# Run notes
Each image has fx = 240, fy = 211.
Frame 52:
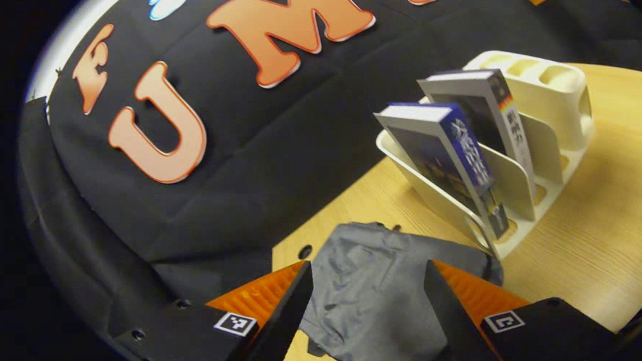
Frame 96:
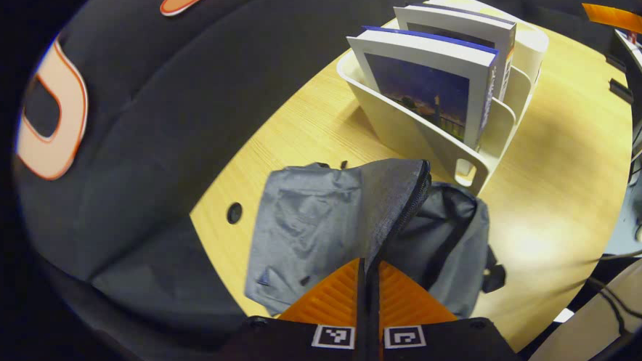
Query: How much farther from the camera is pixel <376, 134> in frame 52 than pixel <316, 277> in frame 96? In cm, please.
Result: 27.5cm
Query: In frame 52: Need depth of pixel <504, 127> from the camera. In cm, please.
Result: 21.1cm
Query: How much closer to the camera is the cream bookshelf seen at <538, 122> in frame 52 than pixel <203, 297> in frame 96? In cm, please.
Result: 34.9cm
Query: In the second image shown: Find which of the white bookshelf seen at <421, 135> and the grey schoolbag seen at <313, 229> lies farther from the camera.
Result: The grey schoolbag
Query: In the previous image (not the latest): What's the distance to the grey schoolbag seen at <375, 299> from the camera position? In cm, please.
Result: 33.9cm
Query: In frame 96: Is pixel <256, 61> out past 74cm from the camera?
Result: No
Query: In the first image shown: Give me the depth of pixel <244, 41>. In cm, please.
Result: 46.1cm
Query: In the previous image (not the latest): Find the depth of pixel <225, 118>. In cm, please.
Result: 53.7cm
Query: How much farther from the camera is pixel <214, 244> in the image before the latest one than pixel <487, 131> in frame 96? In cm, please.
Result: 42.7cm
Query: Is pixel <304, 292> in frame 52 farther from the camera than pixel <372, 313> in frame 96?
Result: Yes
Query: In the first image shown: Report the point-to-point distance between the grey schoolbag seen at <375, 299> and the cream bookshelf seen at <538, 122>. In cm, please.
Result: 40.8cm
